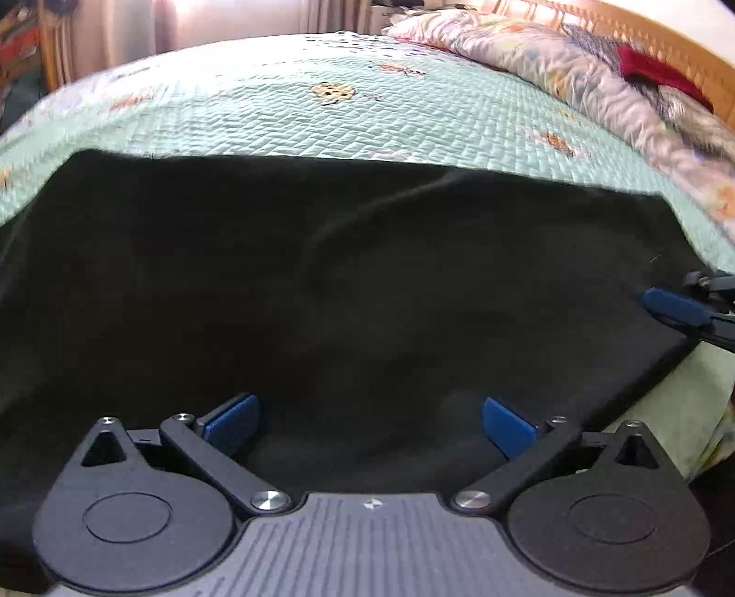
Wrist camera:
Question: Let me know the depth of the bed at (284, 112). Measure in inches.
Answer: About 15.9 in

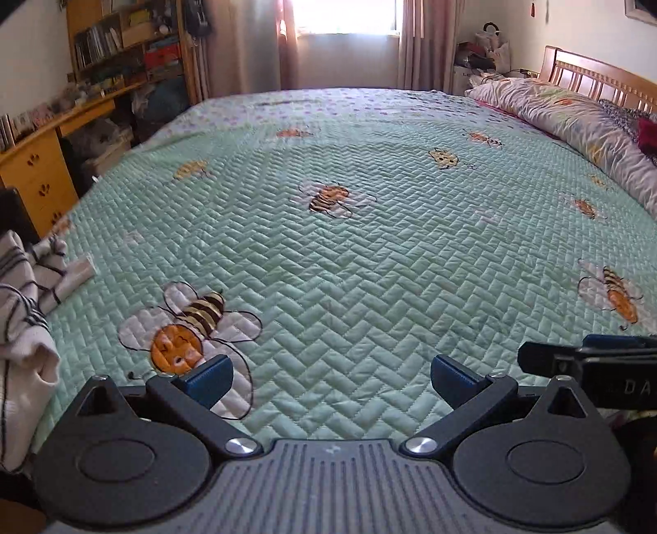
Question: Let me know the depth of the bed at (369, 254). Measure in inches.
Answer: About 15.0 in

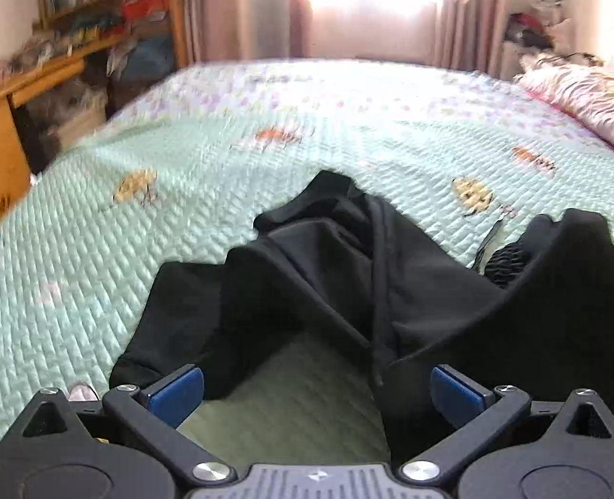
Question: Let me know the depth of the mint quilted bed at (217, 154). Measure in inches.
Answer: About 26.7 in

